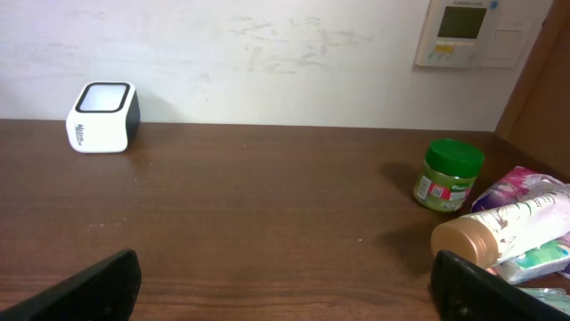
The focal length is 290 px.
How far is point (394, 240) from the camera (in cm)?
34.2
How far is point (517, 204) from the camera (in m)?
0.27
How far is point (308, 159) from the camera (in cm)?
50.4
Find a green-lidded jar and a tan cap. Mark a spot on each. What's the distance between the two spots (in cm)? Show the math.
Green-lidded jar: pixel (454, 160), depth ≈ 35.1 cm
Tan cap: pixel (461, 235), depth ≈ 24.4 cm
Difference across the image ≈ 8.6 cm
Depth difference = 35.1 - 24.4 = 10.7 cm
Distance = sqrt(difference across the image^2 + depth difference^2) = sqrt(8.6^2 + 10.7^2) = 13.7 cm
